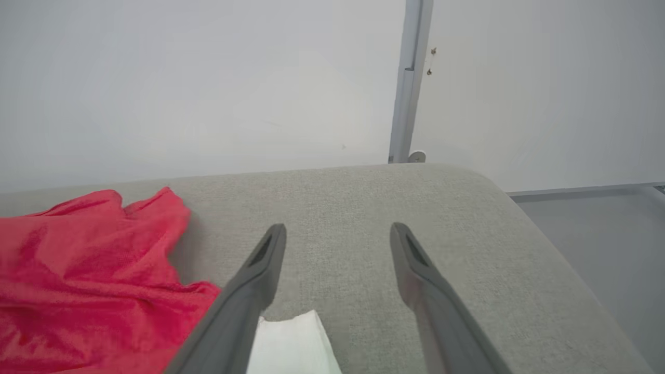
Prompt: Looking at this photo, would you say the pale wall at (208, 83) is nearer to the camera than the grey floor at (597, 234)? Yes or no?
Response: Yes

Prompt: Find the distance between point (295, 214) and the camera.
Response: I'd estimate 30.8 centimeters.

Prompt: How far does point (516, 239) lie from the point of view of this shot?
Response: 28.0 centimeters from the camera.

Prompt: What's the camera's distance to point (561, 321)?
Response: About 20.7 centimeters from the camera.

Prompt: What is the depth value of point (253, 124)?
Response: I'd estimate 49.7 centimeters.

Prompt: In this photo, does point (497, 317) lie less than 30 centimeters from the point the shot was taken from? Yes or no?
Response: Yes

